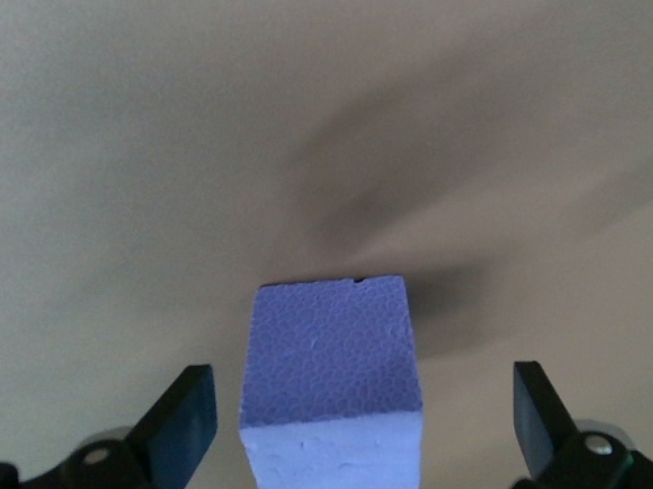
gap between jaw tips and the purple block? 0.018m.
